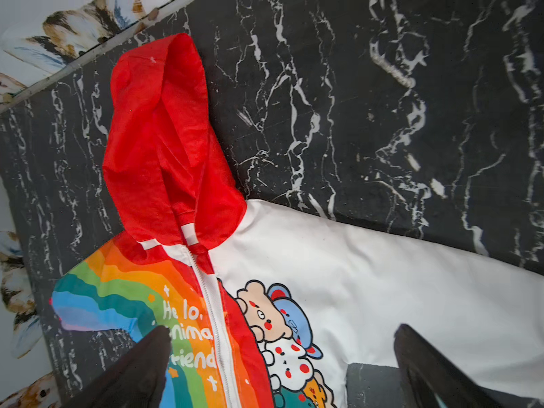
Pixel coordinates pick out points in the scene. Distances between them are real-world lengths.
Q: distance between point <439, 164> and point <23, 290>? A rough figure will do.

928 mm

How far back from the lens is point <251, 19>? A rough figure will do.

290 mm

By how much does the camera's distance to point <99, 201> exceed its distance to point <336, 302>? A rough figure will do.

179 mm

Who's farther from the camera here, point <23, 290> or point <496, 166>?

point <23, 290>

